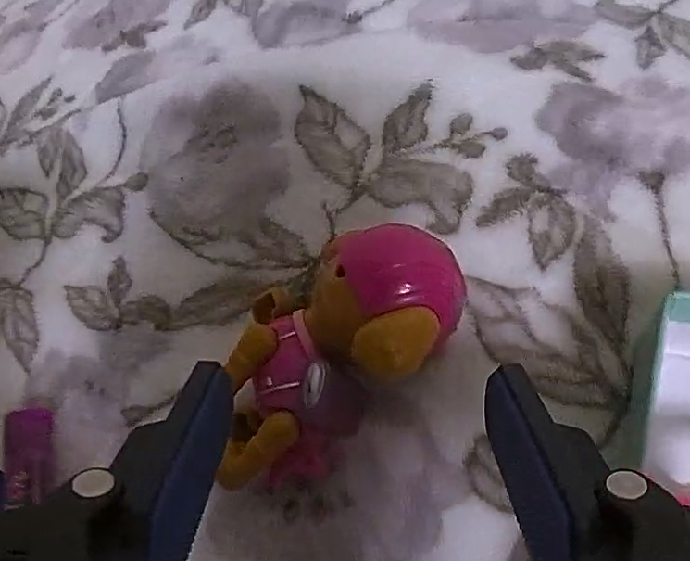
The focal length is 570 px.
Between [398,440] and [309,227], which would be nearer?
[398,440]

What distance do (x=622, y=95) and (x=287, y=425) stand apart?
16.3cm

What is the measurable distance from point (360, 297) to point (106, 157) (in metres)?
0.146

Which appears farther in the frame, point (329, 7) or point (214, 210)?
point (329, 7)

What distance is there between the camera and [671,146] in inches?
6.80

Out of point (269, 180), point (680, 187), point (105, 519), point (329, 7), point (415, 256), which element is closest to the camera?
point (105, 519)

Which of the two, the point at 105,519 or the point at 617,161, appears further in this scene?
the point at 617,161

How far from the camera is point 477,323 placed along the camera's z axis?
164 millimetres

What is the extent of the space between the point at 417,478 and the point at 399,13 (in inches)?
7.40

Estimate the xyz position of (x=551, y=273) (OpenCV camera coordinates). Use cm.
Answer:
(6.2, -0.1, 16.5)

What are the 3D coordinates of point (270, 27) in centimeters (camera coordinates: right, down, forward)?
(-3.5, -11.6, 24.3)

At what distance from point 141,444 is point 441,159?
0.451 ft

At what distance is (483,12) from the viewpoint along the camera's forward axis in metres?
0.218

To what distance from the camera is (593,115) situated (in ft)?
0.606

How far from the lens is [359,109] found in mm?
206

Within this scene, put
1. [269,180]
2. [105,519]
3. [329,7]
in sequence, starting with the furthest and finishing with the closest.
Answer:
[329,7]
[269,180]
[105,519]

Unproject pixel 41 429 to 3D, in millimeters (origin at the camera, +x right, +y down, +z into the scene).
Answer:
(-103, 53, 171)

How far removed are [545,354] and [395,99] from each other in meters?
0.108

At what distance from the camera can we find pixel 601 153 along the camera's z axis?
17.8 cm

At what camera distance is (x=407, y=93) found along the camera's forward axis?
0.205 meters

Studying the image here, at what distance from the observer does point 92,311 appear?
195 millimetres

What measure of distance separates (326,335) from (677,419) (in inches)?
3.91

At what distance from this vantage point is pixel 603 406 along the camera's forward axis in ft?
0.477
